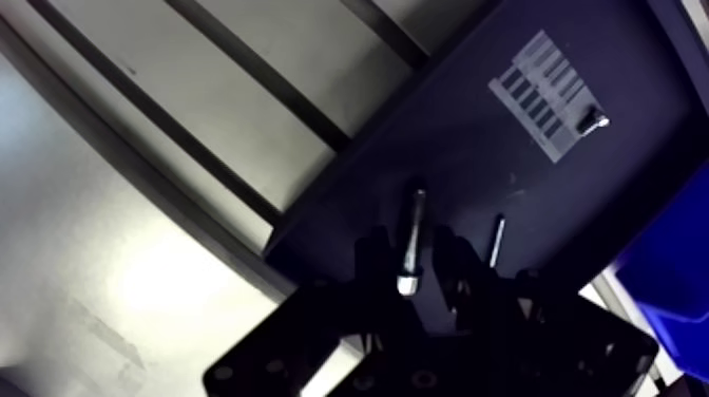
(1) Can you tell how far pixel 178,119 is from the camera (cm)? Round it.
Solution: 18 centimeters
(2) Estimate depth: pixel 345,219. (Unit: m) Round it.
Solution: 0.18 meters
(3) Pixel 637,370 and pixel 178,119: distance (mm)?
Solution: 205 millimeters
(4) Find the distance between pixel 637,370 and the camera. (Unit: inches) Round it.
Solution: 3 inches
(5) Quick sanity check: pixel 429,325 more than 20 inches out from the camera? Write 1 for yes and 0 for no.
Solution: 0
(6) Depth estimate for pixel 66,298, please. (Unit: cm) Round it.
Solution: 22 centimeters
